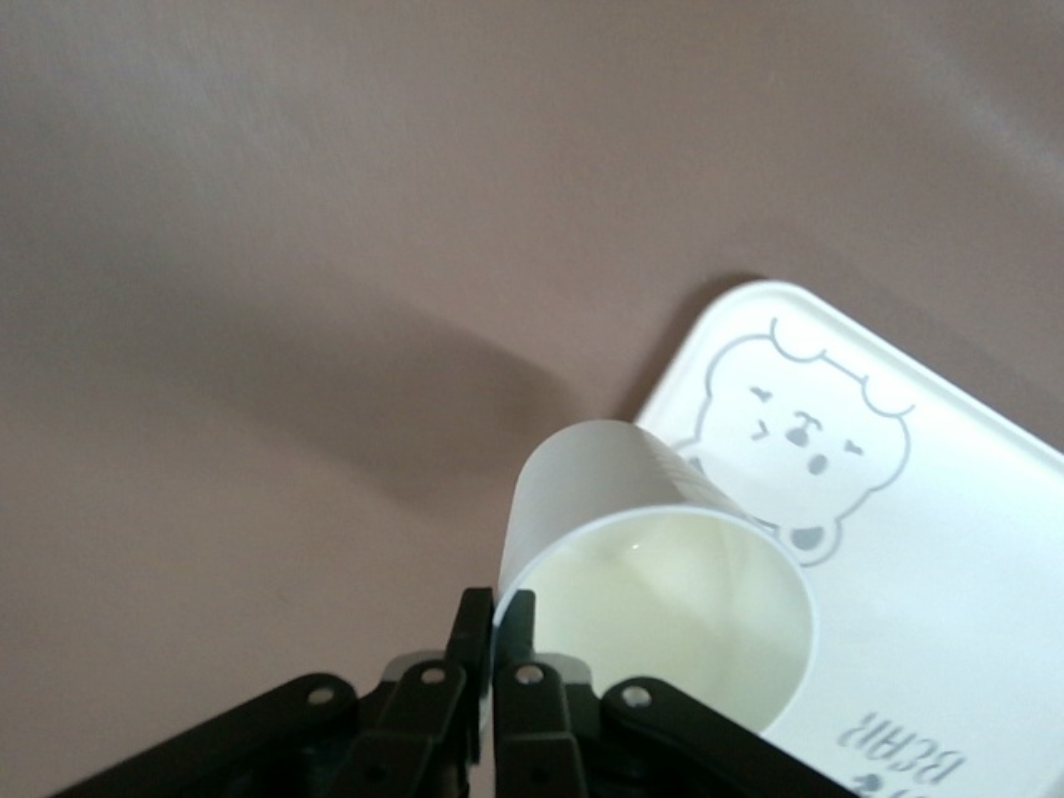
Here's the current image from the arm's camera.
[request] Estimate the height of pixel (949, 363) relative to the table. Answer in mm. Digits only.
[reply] 0
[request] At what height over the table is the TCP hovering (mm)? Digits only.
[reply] 119
